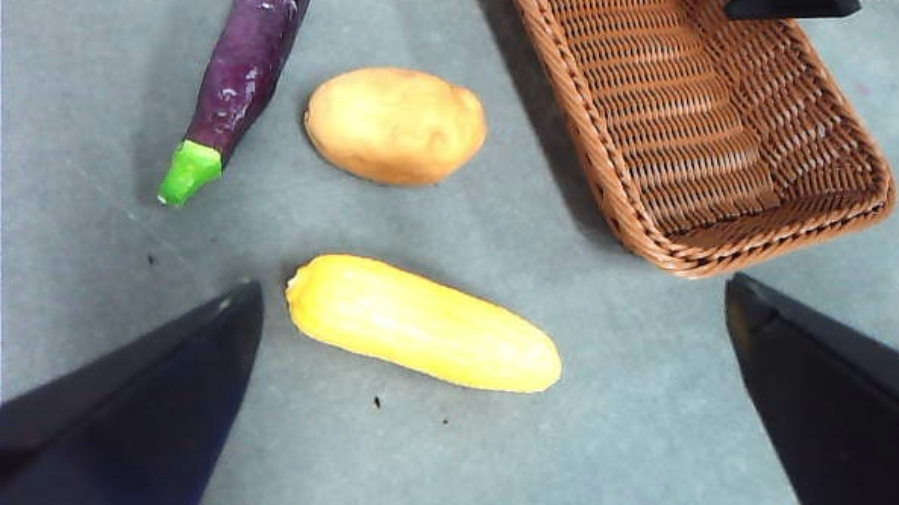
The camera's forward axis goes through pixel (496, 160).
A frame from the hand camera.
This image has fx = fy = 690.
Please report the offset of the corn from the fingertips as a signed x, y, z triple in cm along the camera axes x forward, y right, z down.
[17.6, -3.3, 4.6]
